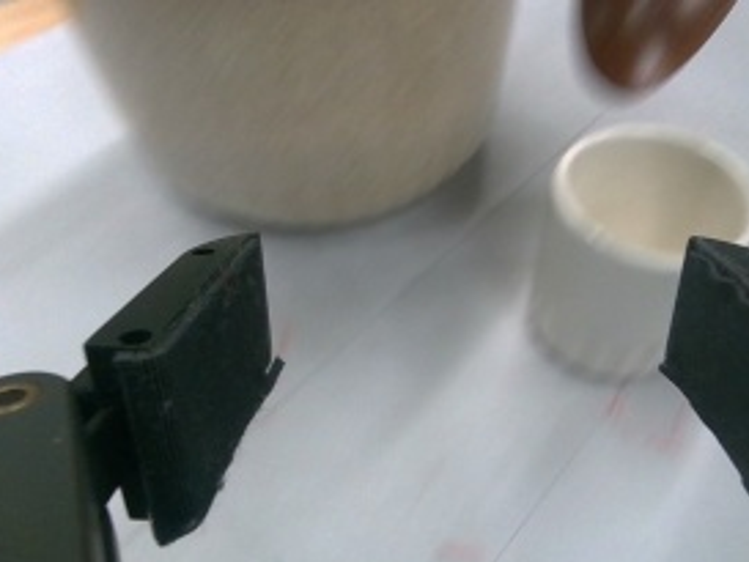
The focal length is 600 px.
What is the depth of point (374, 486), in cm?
20.0
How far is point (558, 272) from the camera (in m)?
0.197
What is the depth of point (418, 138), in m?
0.225
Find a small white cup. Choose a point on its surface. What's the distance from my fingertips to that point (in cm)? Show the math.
Where the fingertips would meet: at (457, 303), depth ≈ 10.8 cm
Small white cup: at (654, 187), depth ≈ 20.9 cm
Ahead = object depth - fingertip depth = 20.9 - 10.8 = 10.1 cm
Right of the fingertips ≈ 7.4 cm
Down from the fingertips ≈ -4.5 cm
Distance = √(ahead² + right² + down²) = √(10.1² + 7.4² + (-4.5)²) = 13.3 cm
